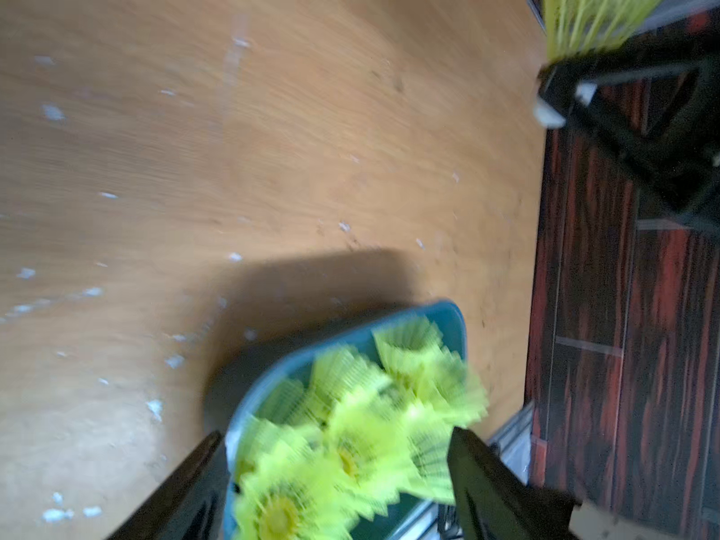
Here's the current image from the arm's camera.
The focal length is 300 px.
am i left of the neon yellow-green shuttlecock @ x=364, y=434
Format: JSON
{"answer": true}
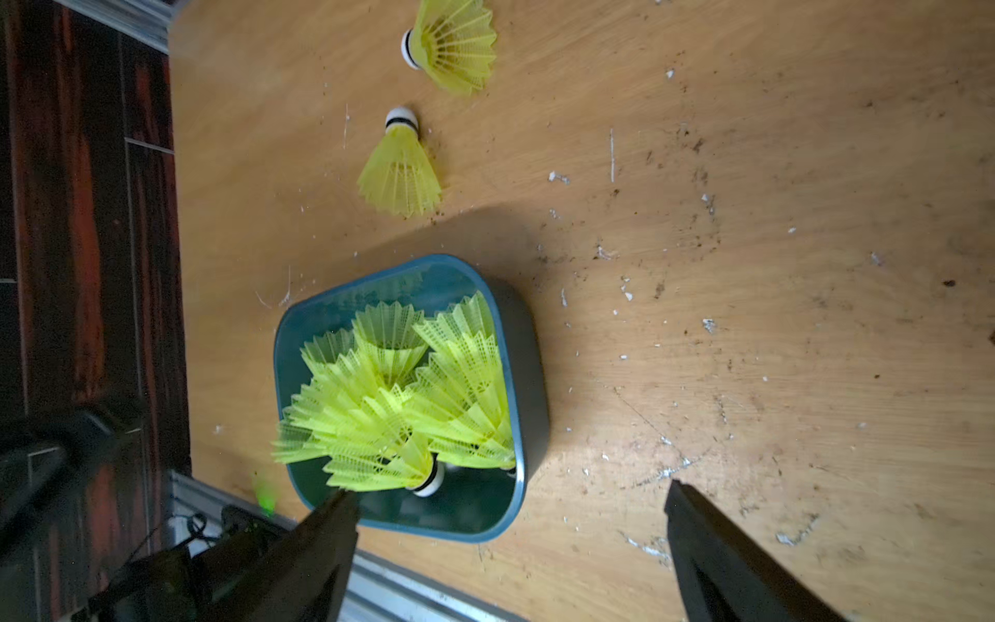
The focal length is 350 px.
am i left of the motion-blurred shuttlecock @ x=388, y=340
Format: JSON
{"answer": false}
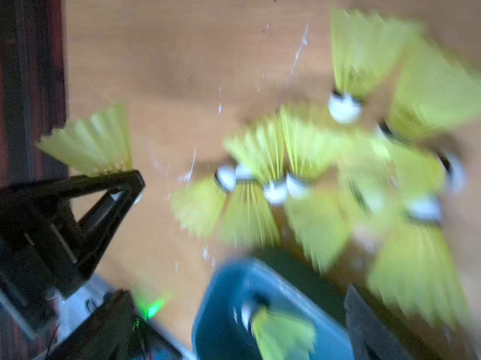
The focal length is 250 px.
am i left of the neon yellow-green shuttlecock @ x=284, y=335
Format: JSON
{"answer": true}
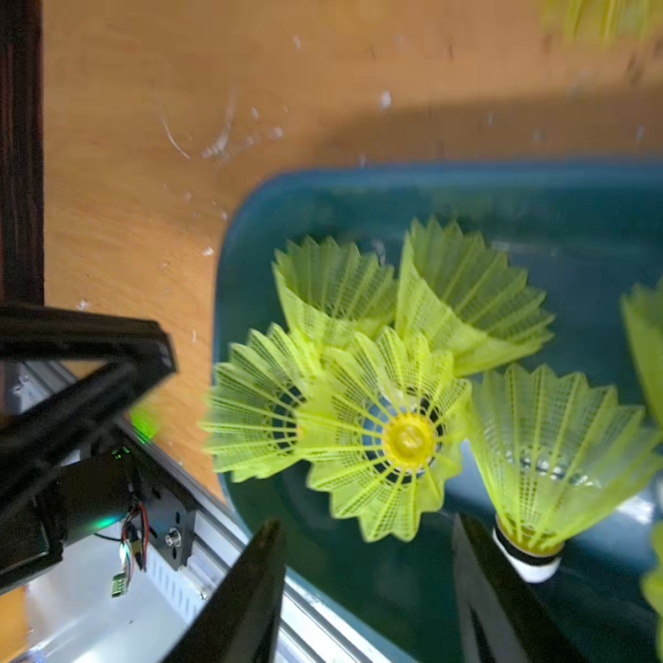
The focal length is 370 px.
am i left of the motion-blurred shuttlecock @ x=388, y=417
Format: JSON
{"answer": true}
